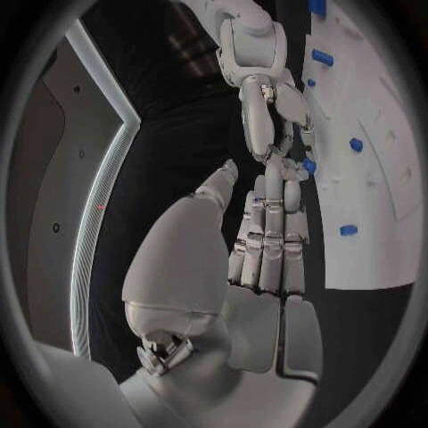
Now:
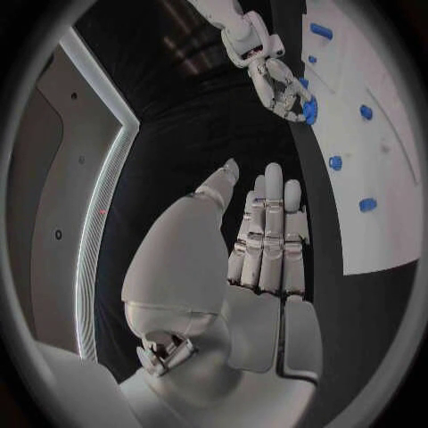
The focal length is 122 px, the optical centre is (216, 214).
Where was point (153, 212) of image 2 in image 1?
[151, 212]
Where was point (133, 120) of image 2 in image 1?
[134, 118]
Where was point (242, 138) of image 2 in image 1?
[241, 146]
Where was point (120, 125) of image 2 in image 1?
[121, 121]
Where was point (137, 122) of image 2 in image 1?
[138, 120]
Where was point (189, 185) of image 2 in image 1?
[188, 185]
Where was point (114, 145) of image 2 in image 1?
[115, 141]
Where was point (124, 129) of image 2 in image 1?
[125, 126]
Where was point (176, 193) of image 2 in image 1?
[175, 193]
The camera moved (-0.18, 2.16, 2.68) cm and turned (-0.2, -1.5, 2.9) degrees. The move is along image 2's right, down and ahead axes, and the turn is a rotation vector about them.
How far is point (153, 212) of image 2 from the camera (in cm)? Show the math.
In image 1: (151, 212)
Lens distortion: too large to triangulate
Depth by eye ≈ 83.3 cm
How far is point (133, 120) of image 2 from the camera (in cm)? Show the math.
In image 1: (134, 118)
Lens distortion: too large to triangulate
Depth by eye ≈ 134.9 cm
